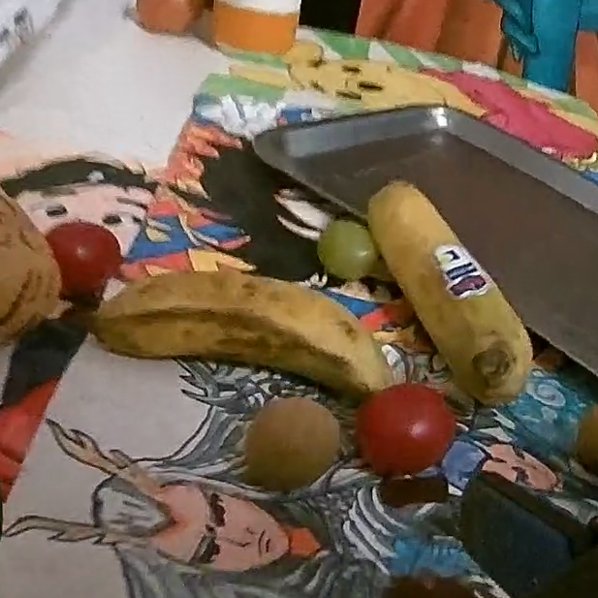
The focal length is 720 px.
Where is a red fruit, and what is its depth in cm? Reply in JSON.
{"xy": [404, 425], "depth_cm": 21.2}
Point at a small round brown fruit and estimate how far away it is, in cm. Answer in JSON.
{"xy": [297, 438], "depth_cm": 20.2}
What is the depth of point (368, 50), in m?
0.672
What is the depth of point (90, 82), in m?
0.501
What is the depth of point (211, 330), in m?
0.239
